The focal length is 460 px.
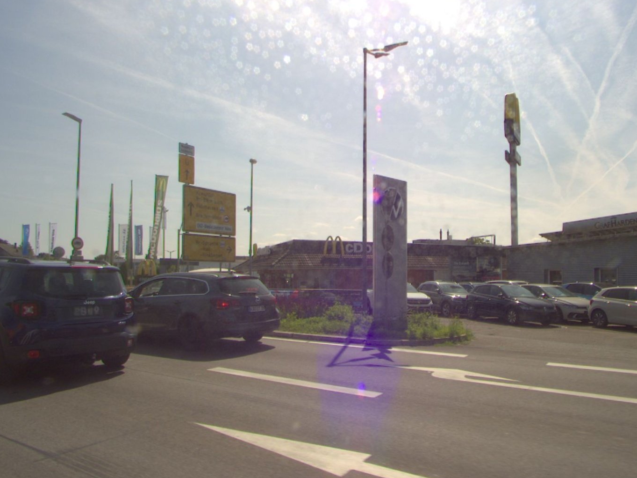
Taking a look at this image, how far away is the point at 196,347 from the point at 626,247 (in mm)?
18860

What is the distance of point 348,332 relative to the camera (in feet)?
33.9

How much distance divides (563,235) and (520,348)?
18624 millimetres

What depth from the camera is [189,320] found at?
903 cm

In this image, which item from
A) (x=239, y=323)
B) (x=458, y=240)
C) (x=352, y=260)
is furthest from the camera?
(x=458, y=240)

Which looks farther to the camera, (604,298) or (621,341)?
(604,298)

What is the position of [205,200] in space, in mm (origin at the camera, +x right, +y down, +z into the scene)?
(-3828, -1237, 16335)

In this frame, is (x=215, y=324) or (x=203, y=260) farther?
(x=203, y=260)

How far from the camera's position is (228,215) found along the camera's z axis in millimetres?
17038

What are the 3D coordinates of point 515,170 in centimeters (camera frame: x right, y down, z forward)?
(1357, -460, 3072)

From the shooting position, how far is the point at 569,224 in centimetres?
2267

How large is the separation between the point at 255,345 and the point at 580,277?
18.4 m

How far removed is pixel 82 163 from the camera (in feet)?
78.1

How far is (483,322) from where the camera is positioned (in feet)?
56.2

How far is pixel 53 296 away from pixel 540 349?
9.09 m

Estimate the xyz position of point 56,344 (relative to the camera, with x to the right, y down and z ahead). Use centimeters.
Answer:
(-328, 128, 609)

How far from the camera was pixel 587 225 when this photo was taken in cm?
2163

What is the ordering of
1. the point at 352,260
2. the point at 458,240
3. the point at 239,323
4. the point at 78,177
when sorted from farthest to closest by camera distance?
the point at 458,240 > the point at 352,260 > the point at 78,177 > the point at 239,323

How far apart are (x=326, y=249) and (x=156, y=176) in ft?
50.2

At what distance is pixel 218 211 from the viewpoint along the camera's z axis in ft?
54.9

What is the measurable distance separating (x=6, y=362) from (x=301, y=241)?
82.0 feet

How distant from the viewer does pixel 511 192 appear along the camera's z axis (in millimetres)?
30728

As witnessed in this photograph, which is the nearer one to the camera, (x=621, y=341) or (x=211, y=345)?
(x=211, y=345)
